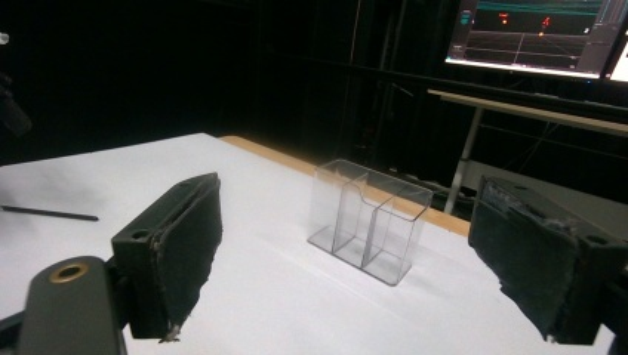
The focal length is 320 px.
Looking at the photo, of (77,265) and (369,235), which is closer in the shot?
(77,265)

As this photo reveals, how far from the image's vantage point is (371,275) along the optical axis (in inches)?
14.54

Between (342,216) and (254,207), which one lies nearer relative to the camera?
(342,216)

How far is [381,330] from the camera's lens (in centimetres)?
29.9

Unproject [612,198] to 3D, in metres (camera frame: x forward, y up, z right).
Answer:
(1.607, -0.110, 1.503)

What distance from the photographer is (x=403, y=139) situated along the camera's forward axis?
2055 millimetres

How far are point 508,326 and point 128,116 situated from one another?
38.11 inches

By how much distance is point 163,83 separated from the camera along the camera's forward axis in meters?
0.958

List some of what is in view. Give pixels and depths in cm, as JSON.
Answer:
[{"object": "organiser", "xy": [371, 222], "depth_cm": 34.5}, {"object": "lit monitor", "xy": [541, 37], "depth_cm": 133.6}]

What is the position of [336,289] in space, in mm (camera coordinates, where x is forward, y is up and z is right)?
(344, -120, 25)

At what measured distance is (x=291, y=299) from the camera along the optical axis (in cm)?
32.2

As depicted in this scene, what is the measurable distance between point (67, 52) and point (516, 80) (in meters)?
1.703

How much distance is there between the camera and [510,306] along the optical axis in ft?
1.138

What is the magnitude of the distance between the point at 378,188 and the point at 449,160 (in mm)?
1838

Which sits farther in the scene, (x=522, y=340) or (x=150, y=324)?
(x=522, y=340)

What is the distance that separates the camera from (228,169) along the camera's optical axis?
603 mm

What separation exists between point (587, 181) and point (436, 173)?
2.507ft

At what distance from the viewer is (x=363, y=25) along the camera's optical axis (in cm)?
147.8
